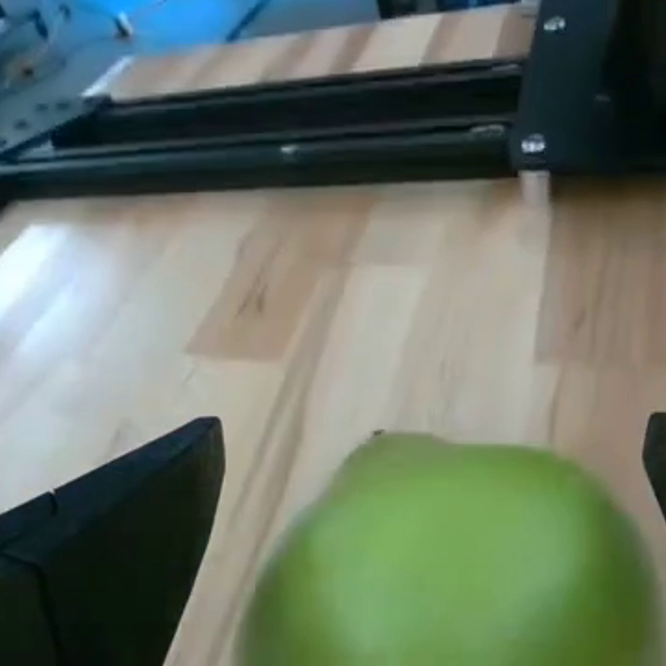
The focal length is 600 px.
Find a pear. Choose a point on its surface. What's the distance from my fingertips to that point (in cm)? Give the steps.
Where the fingertips would meet: at (434, 443), depth: about 11.0 cm
Pear: at (457, 554), depth: about 9.6 cm
Forward = object depth - fingertip depth = 9.6 - 11.0 = -1.4 cm
Right of the fingertips: about 0.3 cm
Down from the fingertips: about 1.5 cm
Straight-line distance = sqrt(forward^2 + right^2 + down^2) = sqrt((-1.4)^2 + 0.3^2 + 1.5^2) = 2.1 cm
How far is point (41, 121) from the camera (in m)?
0.368
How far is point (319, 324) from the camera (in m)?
0.233
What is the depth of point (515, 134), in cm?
23.6
